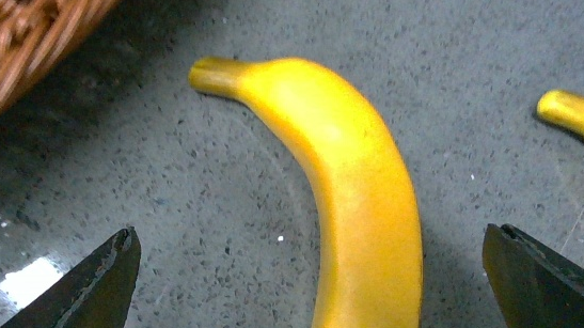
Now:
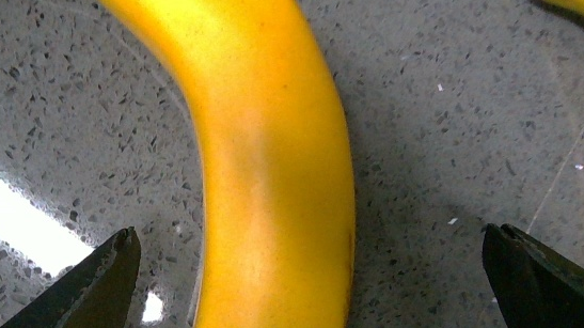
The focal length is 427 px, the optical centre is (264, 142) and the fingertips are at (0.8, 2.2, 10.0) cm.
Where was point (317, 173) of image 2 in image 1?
[400, 223]
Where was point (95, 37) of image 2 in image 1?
[244, 134]
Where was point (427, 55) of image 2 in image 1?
[462, 153]
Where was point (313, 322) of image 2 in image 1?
[400, 314]
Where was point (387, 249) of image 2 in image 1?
[438, 290]
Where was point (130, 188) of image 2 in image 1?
[264, 234]
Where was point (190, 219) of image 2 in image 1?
[302, 258]
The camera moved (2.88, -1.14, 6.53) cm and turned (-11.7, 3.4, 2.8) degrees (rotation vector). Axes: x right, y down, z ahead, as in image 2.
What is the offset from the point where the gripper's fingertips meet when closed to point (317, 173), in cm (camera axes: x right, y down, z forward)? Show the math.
Match in image 1: (400, 223)
Lens distortion: small
Corrected for the turn = (400, 223) rotated by (11.7, -3.4, -2.8) degrees = (372, 128)
Shift in x = 372 - 317 = 55 px
Pixels from centre = 372 - 264 = 108 px
Depth = (focal length * move right - pixels from centre * move ahead) / shift = (427 * 2.88 - 108 * 6.53) / 55 = (1229.76 - 705.24) / 55 = 524.52 / 55 = 9.5 cm
Right of the camera = (x - centre x) * depth / focal length = (317 - 264) * 9.5 / 427 = 1.2 cm
Down from the camera = (y - centre y) * depth / focal length = (173 - 142) * 9.5 / 427 = 0.7 cm
From the fingertips = (right, down, depth) - fingertips = (1.2, 0.7, 9.5) - (0.8, 2.2, 10.0) = (0.4, -1.5, -0.5) cm
Is that point where the fingertips would close? maybe
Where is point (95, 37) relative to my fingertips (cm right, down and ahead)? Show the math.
Match in image 1: (244, 134)
Lens distortion: small
Corrected for the turn = (244, 134) rotated by (11.7, -3.4, -2.8) degrees = (215, 47)
Shift in x = 215 - 95 = 120 px
Pixels from centre = 215 - 264 = -49 px
Depth = (focal length * move right - pixels from centre * move ahead) / shift = (427 * 2.88 - (-49) * 6.53) / 120 = (1229.76 - (-319.97)) / 120 = 1549.73 / 120 = 12.9 cm
Right of the camera = (x - centre x) * depth / focal length = (95 - 264) * 12.9 / 427 = -5.1 cm
Down from the camera = (y - centre y) * depth / focal length = (37 - 142) * 12.9 / 427 = -3.2 cm
From the fingertips = (right, down, depth) - fingertips = (-5.1, -3.2, 12.9) - (0.8, 2.2, 10.0) = (-5.9, -5.4, 2.9) cm
Is that point where the fingertips would close? no
